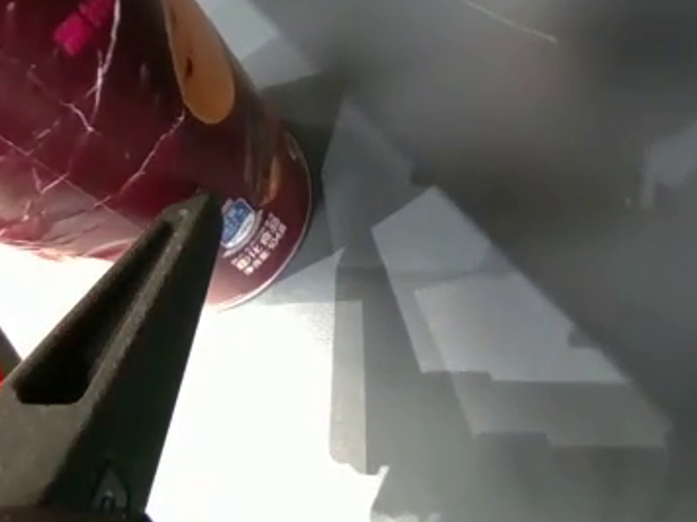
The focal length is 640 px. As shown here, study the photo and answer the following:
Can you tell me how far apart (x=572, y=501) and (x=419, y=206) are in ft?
0.312

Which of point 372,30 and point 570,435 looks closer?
point 570,435

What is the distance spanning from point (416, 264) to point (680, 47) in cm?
11.8

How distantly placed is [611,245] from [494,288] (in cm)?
3.9

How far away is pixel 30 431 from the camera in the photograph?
0.077m

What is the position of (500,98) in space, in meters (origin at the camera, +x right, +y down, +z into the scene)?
(0.051, -0.054, 0.206)

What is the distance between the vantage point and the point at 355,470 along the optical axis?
7.06 inches

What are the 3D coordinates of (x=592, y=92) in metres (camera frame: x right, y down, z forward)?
(0.081, -0.056, 0.202)

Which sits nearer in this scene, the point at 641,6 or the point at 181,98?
the point at 181,98

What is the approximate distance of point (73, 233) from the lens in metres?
0.124

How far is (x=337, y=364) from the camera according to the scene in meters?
0.188

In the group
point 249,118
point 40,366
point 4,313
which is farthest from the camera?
point 4,313

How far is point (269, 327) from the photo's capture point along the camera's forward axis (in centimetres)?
19.5

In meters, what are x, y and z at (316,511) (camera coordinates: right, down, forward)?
(-0.008, 0.067, 0.178)

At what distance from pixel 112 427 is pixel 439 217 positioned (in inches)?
5.19

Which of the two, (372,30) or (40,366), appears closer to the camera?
(40,366)

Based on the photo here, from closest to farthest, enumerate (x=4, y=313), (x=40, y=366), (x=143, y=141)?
(x=40, y=366) → (x=143, y=141) → (x=4, y=313)

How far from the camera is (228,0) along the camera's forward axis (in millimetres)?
233

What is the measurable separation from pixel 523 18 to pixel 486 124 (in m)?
0.044

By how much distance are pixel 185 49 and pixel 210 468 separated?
0.386ft

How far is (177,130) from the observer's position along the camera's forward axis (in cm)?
11.9

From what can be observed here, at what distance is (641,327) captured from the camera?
0.587 ft

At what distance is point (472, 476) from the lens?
6.86 inches
